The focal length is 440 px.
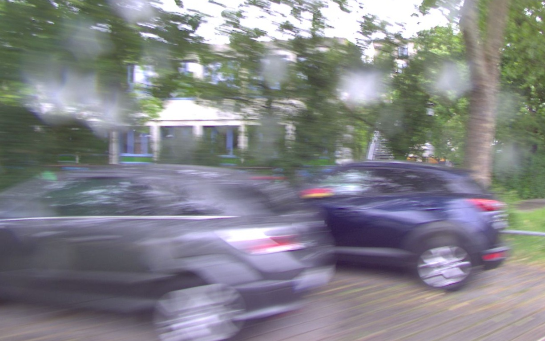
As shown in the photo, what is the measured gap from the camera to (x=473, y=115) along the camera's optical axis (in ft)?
31.7

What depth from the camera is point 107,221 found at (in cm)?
383

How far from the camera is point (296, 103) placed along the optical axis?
11.6 m

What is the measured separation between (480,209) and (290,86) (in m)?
6.89

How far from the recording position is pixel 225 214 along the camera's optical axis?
11.6 feet

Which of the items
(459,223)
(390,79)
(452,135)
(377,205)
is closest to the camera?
(459,223)

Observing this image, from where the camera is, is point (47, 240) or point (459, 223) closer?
point (47, 240)

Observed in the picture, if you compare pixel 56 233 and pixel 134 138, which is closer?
pixel 56 233

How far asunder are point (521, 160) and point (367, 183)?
16.1 meters

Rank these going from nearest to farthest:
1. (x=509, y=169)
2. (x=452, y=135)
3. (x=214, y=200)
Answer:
(x=214, y=200)
(x=509, y=169)
(x=452, y=135)

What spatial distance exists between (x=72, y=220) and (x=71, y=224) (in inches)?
3.2

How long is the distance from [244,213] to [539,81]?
24460 mm

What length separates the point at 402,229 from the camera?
5.36 metres

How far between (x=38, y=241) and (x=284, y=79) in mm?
7957

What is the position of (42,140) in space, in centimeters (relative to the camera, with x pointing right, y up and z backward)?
(-390, 49, -787)

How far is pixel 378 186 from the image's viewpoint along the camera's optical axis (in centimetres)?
565

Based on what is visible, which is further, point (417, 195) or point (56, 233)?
point (417, 195)

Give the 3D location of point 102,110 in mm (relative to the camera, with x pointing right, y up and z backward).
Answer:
(-3290, 1131, -8947)

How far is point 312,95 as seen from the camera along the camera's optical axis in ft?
36.5

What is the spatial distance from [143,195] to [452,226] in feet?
11.4

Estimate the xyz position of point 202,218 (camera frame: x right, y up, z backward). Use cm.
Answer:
(-54, -36, -355)

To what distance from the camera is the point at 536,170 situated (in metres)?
19.4

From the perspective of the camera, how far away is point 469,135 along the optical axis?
32.1 ft
